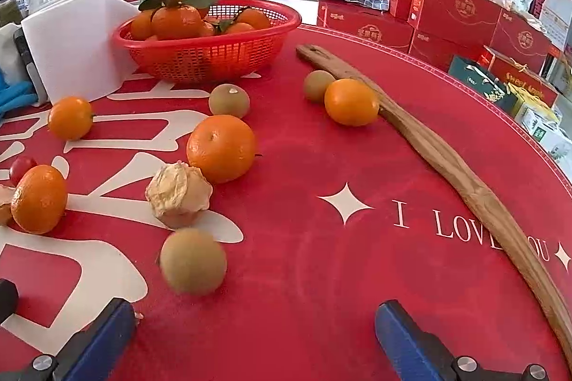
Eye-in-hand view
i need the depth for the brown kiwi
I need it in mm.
106mm
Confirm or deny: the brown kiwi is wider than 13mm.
yes
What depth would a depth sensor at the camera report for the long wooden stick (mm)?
146mm
